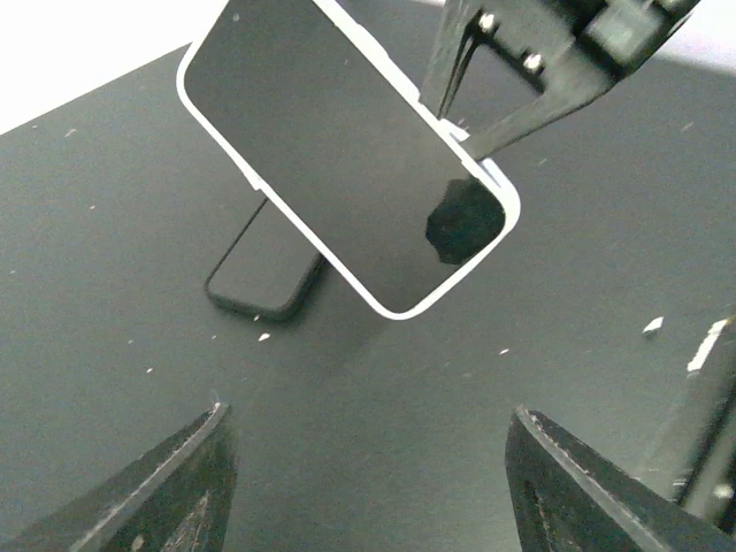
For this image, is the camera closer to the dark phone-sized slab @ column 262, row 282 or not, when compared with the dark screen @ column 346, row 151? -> No
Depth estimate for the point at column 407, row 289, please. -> About 19.7 cm
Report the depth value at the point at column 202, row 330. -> About 31.8 cm
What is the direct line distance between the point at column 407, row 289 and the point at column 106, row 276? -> About 28.2 cm
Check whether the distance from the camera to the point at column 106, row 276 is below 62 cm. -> Yes
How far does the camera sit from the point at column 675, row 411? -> About 24.7 cm
